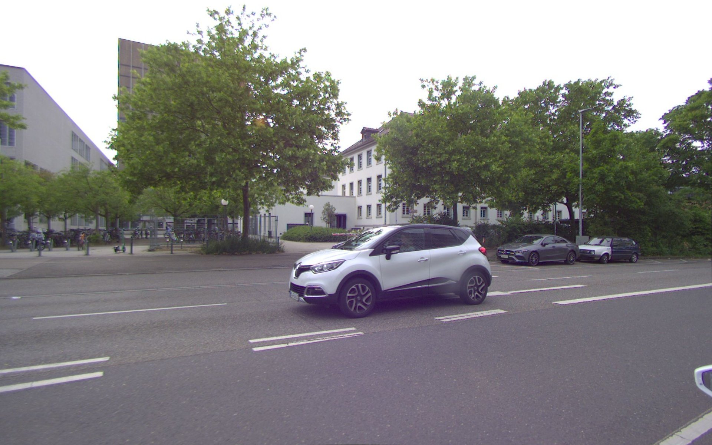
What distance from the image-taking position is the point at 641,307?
6.79 meters

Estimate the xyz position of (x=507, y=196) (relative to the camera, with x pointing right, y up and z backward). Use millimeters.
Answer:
(11645, 2135, -28509)

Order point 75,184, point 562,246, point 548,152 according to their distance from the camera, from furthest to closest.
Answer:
1. point 548,152
2. point 75,184
3. point 562,246

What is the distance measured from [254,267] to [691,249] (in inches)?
1139

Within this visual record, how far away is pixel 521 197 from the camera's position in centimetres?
2909

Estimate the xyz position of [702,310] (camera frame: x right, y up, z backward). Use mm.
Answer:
(6286, -1492, -6669)

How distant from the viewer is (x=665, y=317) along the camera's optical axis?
606 centimetres

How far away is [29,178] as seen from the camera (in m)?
25.3

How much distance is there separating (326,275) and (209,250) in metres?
14.0

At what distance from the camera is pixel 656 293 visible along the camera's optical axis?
26.7ft

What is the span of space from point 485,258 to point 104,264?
13.0 meters

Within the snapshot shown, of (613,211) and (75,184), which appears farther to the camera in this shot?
(75,184)

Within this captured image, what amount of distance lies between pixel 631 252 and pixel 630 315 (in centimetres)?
1760

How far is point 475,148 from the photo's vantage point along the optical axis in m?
21.2

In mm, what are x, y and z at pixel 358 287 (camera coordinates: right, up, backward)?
(-12, -1016, -6192)

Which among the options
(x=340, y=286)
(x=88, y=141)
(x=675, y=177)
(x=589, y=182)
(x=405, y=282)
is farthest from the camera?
(x=88, y=141)

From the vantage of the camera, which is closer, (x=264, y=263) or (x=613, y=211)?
(x=264, y=263)

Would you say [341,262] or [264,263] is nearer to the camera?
[341,262]

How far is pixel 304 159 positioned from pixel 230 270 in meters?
5.56

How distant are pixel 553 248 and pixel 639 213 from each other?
10.2 m

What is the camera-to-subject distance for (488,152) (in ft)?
68.7

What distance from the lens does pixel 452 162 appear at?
785 inches

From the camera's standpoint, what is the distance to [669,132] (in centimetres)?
3254
